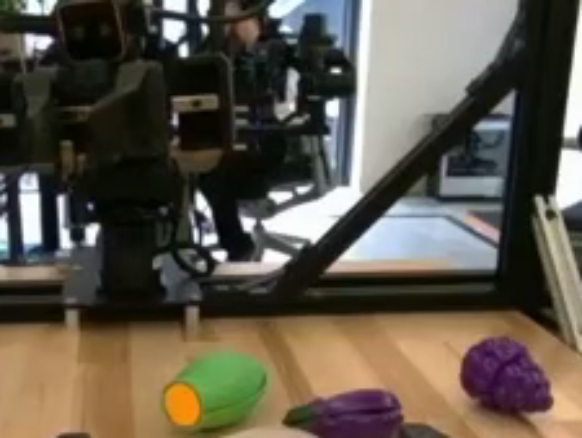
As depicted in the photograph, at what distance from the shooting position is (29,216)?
2971 mm

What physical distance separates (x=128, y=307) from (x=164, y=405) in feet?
0.736

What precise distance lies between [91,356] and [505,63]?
43.4 centimetres

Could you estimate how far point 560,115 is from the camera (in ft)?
2.567

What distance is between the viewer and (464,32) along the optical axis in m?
4.862

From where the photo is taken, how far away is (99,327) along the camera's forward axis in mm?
721

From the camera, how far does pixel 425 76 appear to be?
15.960ft

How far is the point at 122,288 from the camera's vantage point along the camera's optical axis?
0.758m

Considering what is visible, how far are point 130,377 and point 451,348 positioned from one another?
0.266m

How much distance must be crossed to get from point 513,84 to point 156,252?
0.343 metres

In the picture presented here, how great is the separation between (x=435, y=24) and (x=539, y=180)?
164.59 inches

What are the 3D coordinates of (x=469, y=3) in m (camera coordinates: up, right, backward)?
(1.124, 0.916, -4.833)

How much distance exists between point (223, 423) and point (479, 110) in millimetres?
393

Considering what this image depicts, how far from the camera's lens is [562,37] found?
30.28 inches

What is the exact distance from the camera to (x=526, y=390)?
22.40 inches

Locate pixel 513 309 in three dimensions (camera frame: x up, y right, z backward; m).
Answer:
(-0.087, 0.202, -0.816)

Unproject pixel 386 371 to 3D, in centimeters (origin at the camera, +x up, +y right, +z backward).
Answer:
(-11.8, 7.1, -65.1)

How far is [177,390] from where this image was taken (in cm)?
52.1
